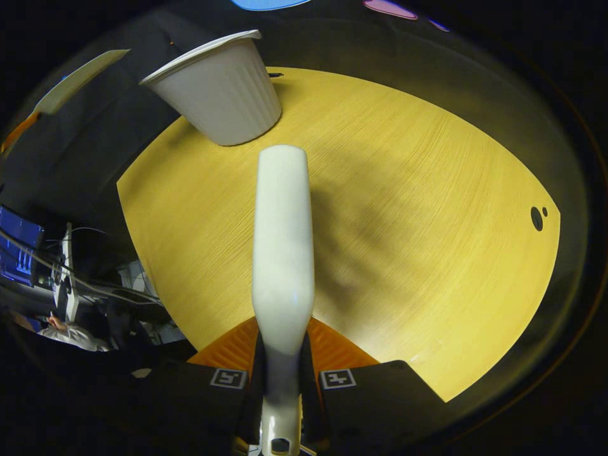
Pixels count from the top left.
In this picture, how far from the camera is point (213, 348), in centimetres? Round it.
about 9 cm
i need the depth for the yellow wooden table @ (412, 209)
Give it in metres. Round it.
about 0.22 m
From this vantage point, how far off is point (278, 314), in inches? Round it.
about 4 in
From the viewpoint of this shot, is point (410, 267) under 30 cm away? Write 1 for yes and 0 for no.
1
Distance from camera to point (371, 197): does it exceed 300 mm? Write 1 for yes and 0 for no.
0
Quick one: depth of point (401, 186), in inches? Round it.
about 9 in
